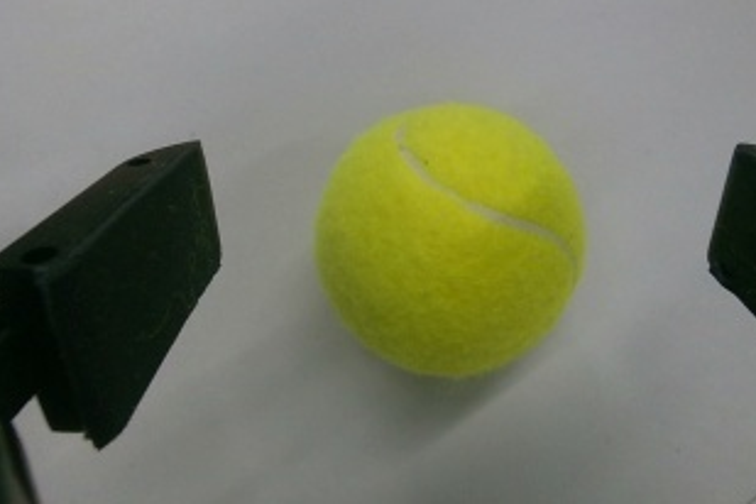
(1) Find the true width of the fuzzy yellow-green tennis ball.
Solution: 0.060m
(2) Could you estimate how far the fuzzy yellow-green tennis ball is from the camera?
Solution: 0.103m
